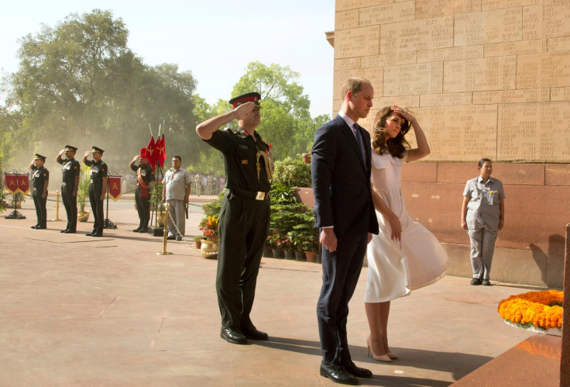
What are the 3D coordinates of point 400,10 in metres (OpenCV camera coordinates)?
(1.85, -2.94, 9.24)

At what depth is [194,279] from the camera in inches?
304

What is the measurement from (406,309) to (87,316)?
129 inches

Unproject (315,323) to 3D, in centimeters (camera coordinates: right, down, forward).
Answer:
(29, 125, 552)

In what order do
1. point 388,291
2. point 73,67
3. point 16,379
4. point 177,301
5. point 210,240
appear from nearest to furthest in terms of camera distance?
point 16,379 < point 388,291 < point 177,301 < point 210,240 < point 73,67

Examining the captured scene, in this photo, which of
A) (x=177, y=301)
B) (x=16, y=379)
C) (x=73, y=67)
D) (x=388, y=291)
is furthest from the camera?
(x=73, y=67)

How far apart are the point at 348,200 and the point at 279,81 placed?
58.4m

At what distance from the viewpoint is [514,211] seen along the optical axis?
8.33 m

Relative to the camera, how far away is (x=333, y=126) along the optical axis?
155 inches

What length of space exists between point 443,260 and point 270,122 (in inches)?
2097

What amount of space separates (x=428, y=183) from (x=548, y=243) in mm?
1949

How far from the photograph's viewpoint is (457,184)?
8766 mm

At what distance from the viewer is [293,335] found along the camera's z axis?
5039 millimetres

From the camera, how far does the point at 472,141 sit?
28.3 ft

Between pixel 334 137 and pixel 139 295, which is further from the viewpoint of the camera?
pixel 139 295

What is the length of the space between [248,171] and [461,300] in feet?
11.5

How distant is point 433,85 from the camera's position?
8.94 meters

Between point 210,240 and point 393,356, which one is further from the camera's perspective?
point 210,240

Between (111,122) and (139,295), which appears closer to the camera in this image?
(139,295)

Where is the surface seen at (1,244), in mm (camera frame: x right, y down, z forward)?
(-5255, 949, 10648)

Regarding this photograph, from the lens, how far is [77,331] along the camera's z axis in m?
4.85

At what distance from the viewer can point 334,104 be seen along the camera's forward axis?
973cm

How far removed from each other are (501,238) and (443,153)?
154cm
